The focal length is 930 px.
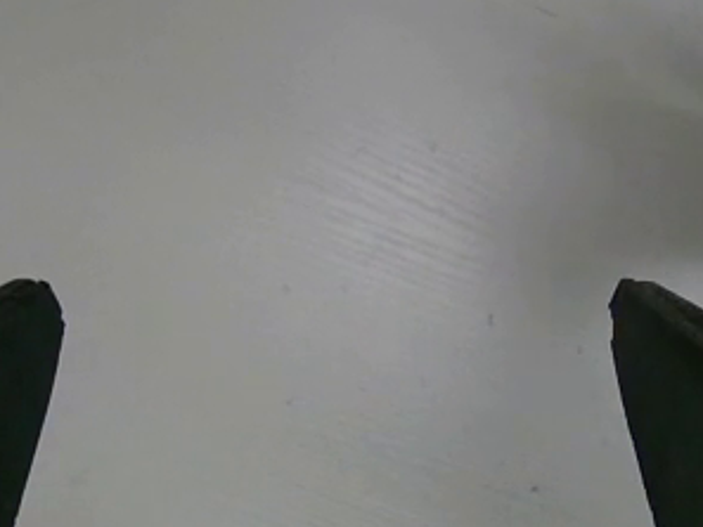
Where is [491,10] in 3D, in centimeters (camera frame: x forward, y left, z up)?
(41.8, -6.4, 11.6)

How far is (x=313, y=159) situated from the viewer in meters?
0.392

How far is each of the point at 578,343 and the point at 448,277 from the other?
2.58 inches

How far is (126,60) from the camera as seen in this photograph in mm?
380

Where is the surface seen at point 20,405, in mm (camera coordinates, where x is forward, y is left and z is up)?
(135, 48, -20)

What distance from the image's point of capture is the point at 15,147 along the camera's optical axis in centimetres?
36.7

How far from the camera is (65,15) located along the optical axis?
0.377m

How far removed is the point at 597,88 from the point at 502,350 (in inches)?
5.16

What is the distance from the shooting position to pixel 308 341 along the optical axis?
1.254 feet

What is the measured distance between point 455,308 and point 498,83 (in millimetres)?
104

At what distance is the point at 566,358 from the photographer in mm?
405

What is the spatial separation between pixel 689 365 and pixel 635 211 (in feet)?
1.045

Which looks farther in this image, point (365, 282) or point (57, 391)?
point (365, 282)

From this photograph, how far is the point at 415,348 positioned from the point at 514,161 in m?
0.095

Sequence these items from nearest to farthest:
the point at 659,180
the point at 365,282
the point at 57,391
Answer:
1. the point at 57,391
2. the point at 365,282
3. the point at 659,180

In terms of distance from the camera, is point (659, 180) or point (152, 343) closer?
point (152, 343)

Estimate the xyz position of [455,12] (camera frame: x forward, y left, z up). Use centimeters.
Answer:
(41.4, -4.7, 11.4)

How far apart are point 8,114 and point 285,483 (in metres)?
0.183

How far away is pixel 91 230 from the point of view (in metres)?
0.369

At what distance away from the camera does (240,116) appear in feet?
1.271

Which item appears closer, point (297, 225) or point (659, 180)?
point (297, 225)

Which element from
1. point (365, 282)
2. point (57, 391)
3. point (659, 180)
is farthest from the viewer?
point (659, 180)

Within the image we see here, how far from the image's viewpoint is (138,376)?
1.202 feet
